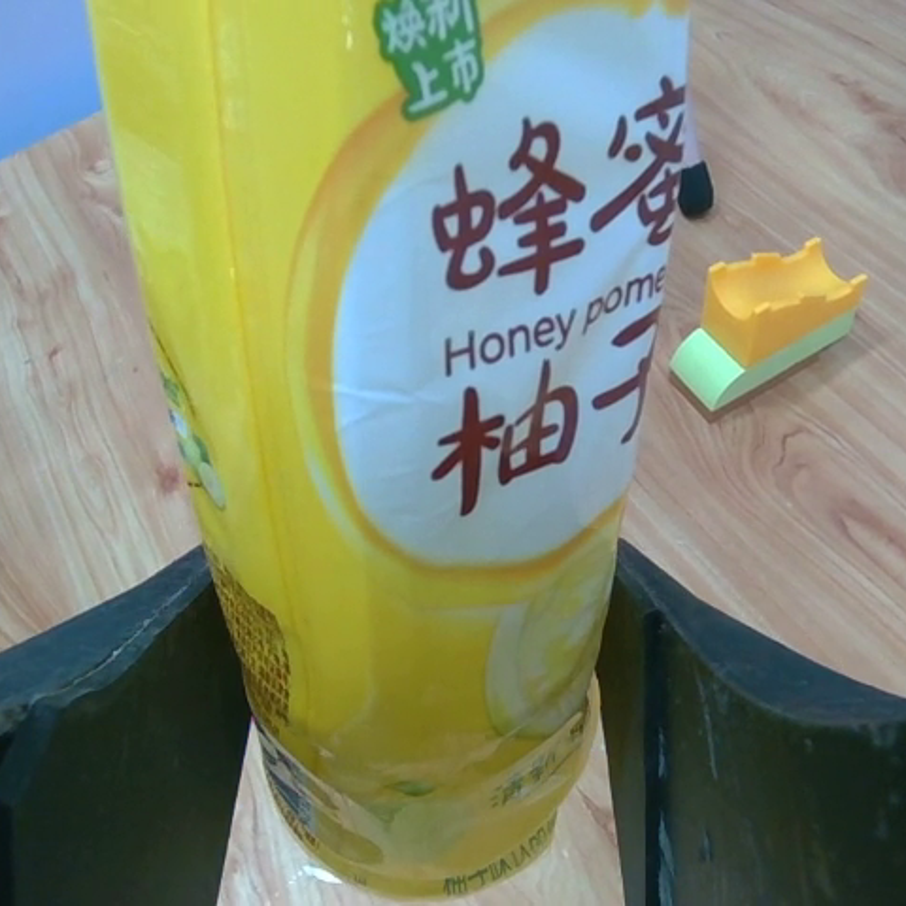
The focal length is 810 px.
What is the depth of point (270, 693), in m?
0.101
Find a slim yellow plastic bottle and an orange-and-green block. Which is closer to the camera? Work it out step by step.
Slim yellow plastic bottle: pixel (401, 159), depth ≈ 5.9 cm
Orange-and-green block: pixel (778, 301), depth ≈ 33.5 cm
Compare the depths: 5.9 < 33.5
Closer: slim yellow plastic bottle
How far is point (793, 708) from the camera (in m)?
0.066
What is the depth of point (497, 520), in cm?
8.1
